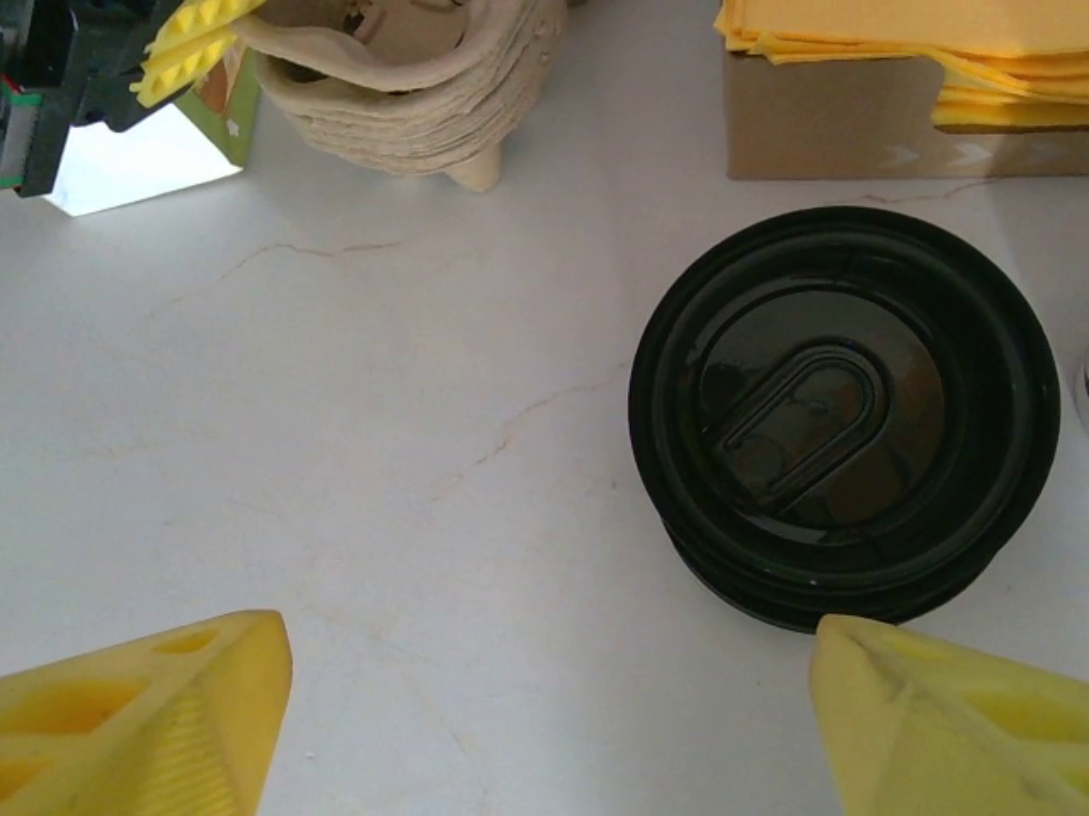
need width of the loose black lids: 3.6 in
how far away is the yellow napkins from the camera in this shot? 7.5 in
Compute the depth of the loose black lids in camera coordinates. 6.5 in
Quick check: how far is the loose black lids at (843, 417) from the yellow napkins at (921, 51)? 4.5 in
